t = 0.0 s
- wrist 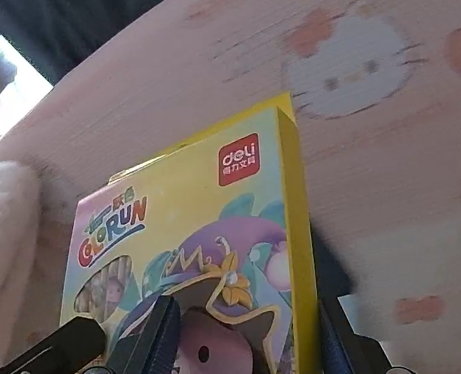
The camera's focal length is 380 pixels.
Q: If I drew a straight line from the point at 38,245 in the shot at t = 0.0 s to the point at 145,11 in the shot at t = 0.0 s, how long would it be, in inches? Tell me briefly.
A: Estimated: 21.6 inches.
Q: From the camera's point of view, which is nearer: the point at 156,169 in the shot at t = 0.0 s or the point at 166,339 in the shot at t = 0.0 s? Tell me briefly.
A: The nearer one is the point at 166,339 in the shot at t = 0.0 s.
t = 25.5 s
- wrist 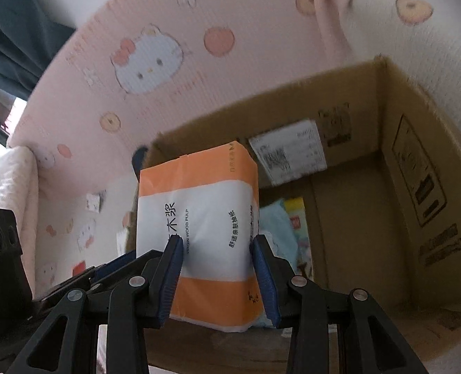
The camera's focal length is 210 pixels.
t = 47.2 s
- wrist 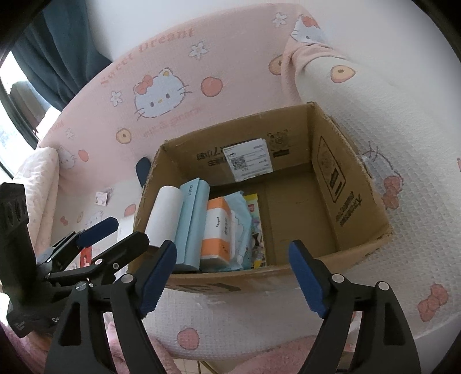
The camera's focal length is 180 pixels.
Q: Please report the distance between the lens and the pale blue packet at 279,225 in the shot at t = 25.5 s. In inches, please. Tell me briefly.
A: Maybe 9.9 inches.
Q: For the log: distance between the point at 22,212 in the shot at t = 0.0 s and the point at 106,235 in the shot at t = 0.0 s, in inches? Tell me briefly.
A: About 22.1 inches.
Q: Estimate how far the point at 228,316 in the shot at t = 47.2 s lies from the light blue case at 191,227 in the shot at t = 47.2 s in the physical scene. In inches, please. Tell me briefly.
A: That's roughly 7.9 inches.
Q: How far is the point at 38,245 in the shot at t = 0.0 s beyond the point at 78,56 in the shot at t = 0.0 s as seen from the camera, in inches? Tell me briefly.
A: Around 4.4 inches deeper.
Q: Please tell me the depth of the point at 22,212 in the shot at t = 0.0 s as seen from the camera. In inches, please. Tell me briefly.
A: Its depth is about 24.4 inches.
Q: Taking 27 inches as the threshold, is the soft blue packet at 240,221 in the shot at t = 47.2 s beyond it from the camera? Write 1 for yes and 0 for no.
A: 0
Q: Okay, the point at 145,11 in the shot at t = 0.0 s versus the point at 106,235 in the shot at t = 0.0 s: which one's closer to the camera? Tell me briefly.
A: The point at 106,235 in the shot at t = 0.0 s is closer to the camera.
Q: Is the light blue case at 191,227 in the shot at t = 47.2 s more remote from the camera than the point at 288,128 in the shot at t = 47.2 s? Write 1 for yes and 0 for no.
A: 0
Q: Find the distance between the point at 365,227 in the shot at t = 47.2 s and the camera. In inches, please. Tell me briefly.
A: I'd say 6.2 inches.
